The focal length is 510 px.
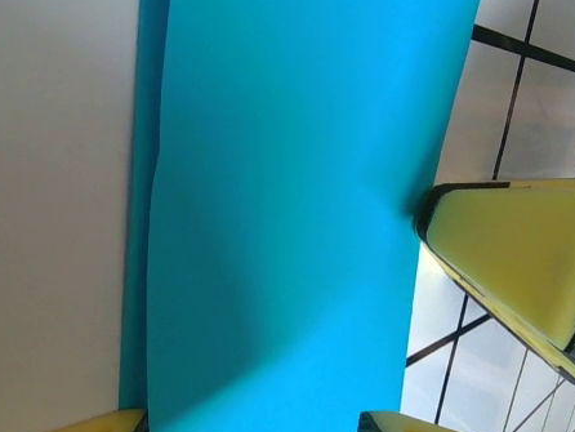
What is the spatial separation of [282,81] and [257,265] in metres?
0.034

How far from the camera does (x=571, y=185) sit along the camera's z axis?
124 millimetres

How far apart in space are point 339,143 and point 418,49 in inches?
1.30

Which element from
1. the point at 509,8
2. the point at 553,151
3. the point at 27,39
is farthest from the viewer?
the point at 553,151

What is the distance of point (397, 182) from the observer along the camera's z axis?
130 mm

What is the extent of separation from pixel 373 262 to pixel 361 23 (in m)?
0.056

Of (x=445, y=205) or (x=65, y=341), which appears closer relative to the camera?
(x=65, y=341)

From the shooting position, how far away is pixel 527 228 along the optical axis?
0.372ft

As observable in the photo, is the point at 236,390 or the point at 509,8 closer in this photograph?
the point at 236,390

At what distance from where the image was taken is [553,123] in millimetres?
208

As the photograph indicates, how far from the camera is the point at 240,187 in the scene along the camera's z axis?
0.299 ft

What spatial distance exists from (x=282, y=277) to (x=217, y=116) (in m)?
0.037

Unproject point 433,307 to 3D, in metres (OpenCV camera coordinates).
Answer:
(0.048, 0.031, 0.171)

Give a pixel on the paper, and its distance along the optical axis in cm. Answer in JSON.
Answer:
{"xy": [293, 218], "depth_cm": 10.4}

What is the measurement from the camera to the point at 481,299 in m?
0.145

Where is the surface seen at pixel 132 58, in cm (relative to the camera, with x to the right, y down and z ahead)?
(-2.2, -2.2, 7.2)

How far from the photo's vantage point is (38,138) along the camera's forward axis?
0.064m

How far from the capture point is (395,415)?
0.086m
